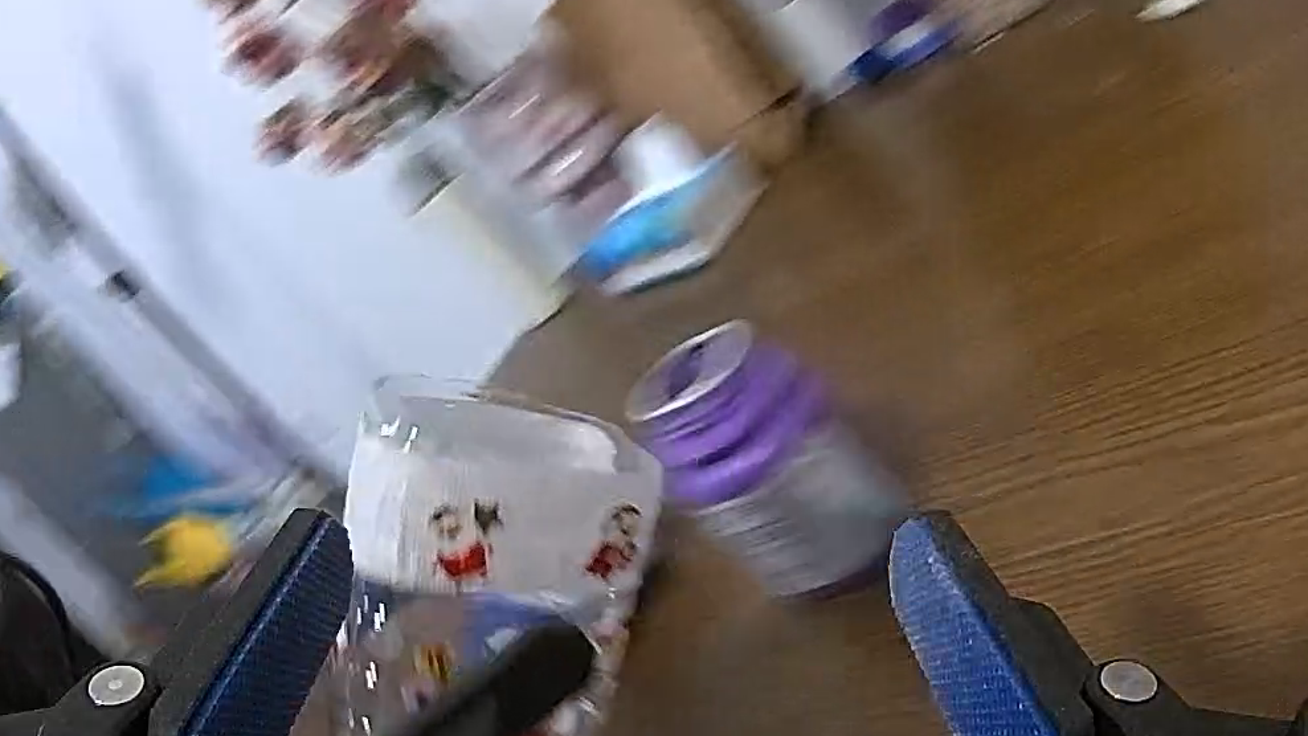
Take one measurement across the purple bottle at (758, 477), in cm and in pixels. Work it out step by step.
True span ≈ 6.3 cm
Edges: (708, 533), (828, 401)
Apparent span = √((828 - 708)² + (533 - 401)²) = 178 px
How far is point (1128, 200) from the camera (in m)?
0.32
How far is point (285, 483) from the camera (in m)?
2.25
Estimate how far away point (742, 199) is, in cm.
70.3
